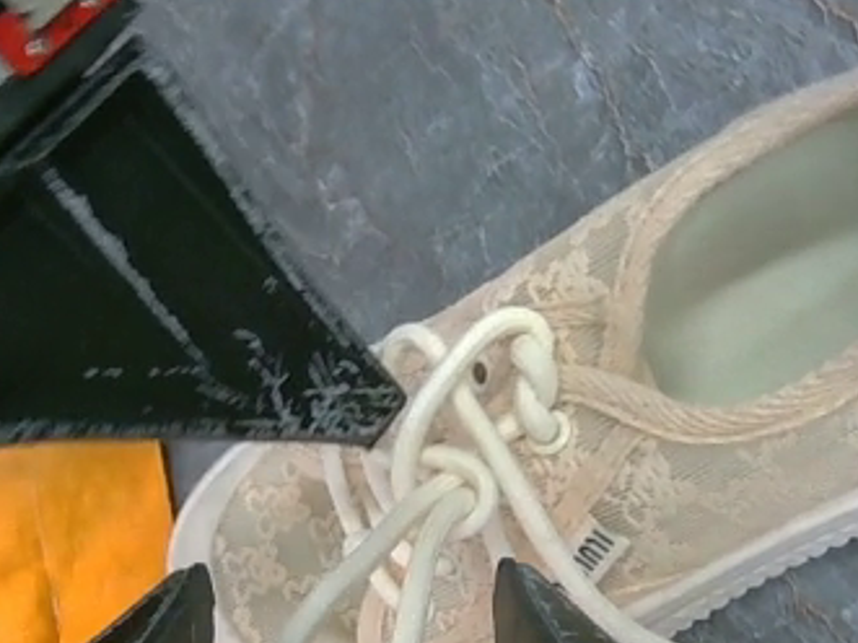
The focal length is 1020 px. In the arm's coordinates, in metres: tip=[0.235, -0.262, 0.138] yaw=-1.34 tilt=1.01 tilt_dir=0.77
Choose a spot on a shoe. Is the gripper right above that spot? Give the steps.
Shoe: pixel (835, 245)
Where the gripper would land: (540, 547)
Offset right in the image ≈ 0.043 m
Offset up in the image ≈ 0.057 m
Image right, in the arm's axes = (cos(yaw), sin(yaw)) = (cos(-1.34), sin(-1.34)) = (0.229, -0.973)
Image up, in the arm's axes = (-sin(yaw), cos(yaw)) = (0.973, 0.229)
Move = offset right × image right + offset up × image up = 0.043 × (0.229, -0.973) + 0.057 × (0.973, 0.229) = (0.065, -0.029) m
Goal = tip + move = (0.235, -0.262) + (0.065, -0.029) = (0.300, -0.291) m
Length of the move = √(0.065² + (-0.029)²) = 0.071 m
Lined up (within 0.02 m)? 0.071 ≥ 0.02, so no
